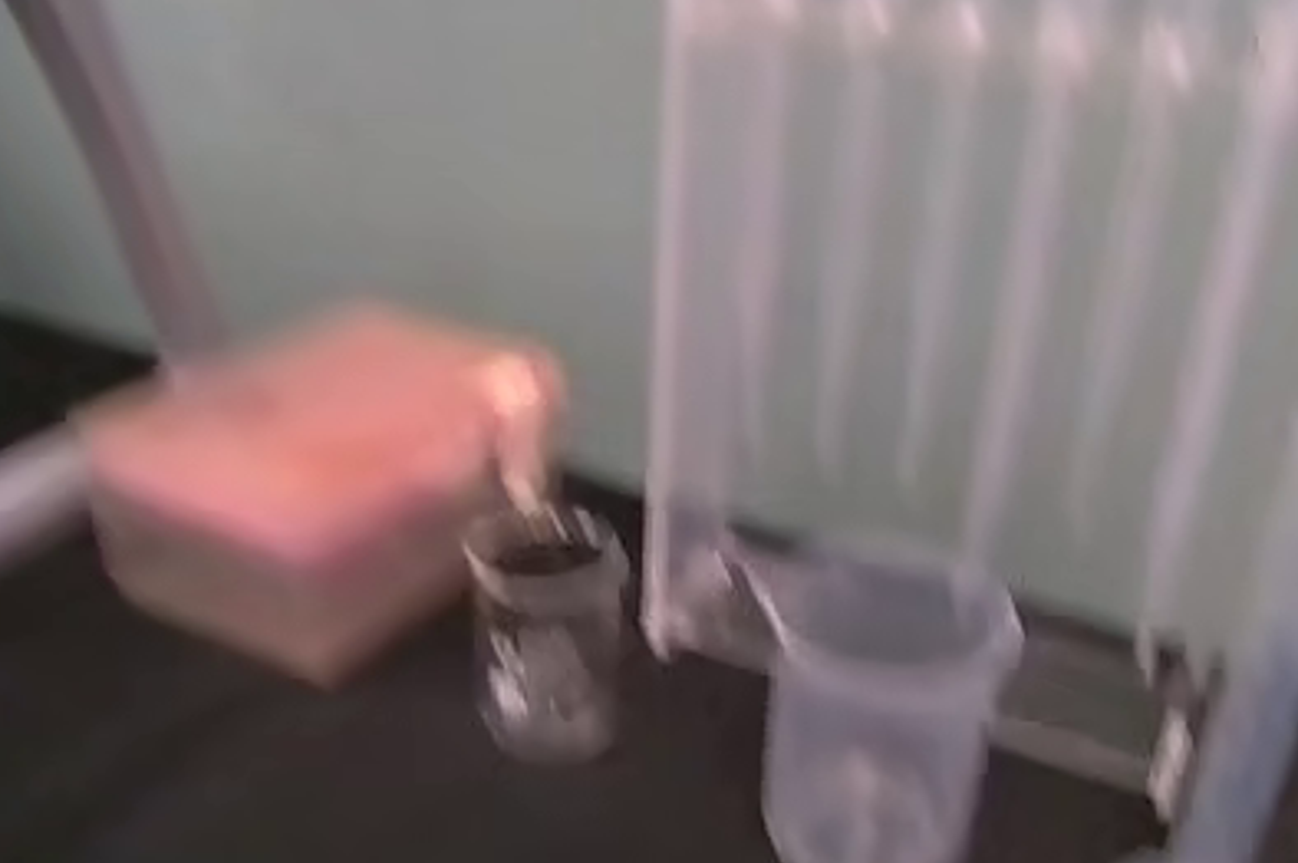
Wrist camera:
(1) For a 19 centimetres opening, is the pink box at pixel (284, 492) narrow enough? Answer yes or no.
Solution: Yes
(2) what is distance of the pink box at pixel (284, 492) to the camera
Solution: 13.2 inches
